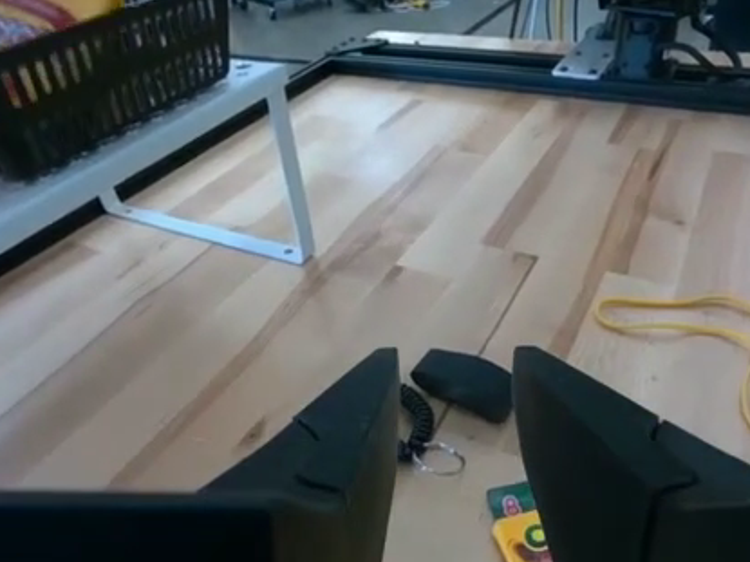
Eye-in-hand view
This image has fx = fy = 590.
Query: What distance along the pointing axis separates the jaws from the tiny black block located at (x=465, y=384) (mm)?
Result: 161 mm along the approach axis.
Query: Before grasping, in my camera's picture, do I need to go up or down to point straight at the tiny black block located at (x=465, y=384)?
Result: Down, in its own frame.
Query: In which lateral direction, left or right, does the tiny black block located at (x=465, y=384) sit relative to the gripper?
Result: Pretty sure it's right.
